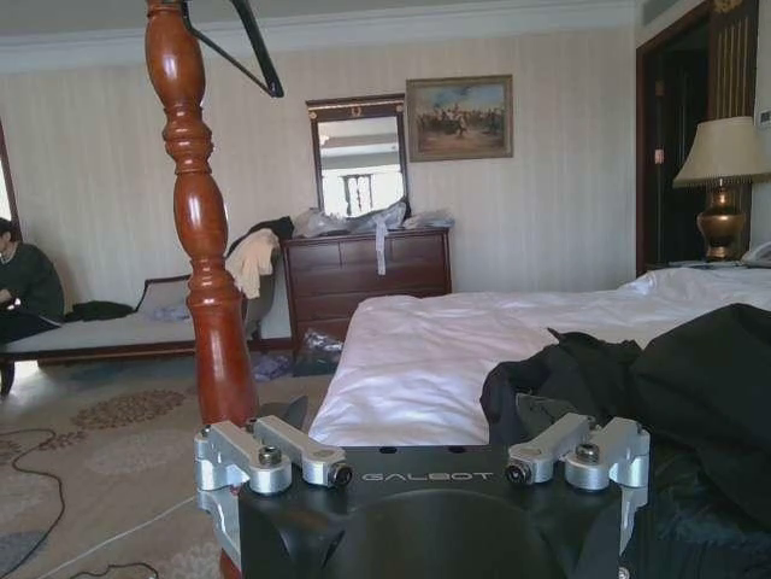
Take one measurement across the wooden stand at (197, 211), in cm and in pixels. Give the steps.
Physical size ≈ 7.3 cm
Edges: (175, 215), (223, 208)
Size in pixels = √((223 - 175)² + (215 - 208)²) = 49 px
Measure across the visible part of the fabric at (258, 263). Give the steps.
Physical size ≈ 28.1 cm
Edges: (237, 247), (271, 273)
Size in pixels = √((271 - 237)² + (273 - 247)²) = 43 px
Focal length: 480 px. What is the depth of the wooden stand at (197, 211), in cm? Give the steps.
Depth = focal length × physical size / size in pixels = 480 × 7.3 / 49 = 71.5 cm
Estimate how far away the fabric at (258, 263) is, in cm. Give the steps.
Depth = focal length × physical size / size in pixels = 480 × 28.1 / 43 = 313.7 cm
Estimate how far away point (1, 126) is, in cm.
366.4
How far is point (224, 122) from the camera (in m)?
3.671
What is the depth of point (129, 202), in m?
3.749
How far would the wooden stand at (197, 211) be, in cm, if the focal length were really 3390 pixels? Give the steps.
Depth = focal length × physical size / size in pixels = 3390 × 7.3 / 49 = 505.0 cm
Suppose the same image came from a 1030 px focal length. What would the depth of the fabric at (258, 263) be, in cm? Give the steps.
Depth = focal length × physical size / size in pixels = 1030 × 28.1 / 43 = 673.1 cm
